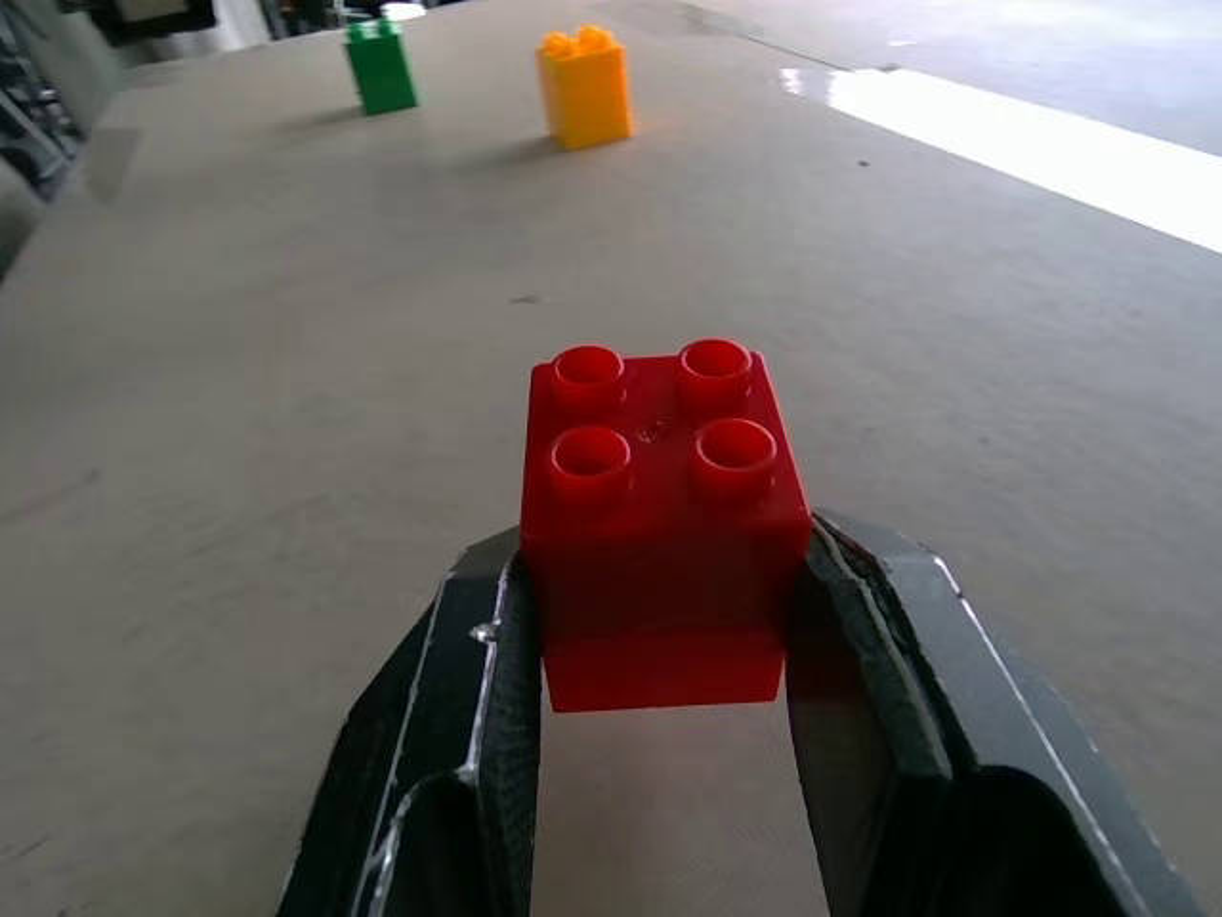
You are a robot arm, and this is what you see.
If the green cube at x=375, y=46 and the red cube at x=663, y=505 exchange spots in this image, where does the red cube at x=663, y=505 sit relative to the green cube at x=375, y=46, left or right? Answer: left
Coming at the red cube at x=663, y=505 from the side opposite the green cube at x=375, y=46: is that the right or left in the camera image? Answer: right
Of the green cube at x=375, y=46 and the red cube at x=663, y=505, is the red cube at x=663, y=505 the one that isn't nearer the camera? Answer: no
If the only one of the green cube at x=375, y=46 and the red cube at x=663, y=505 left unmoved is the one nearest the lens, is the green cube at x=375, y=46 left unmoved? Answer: no
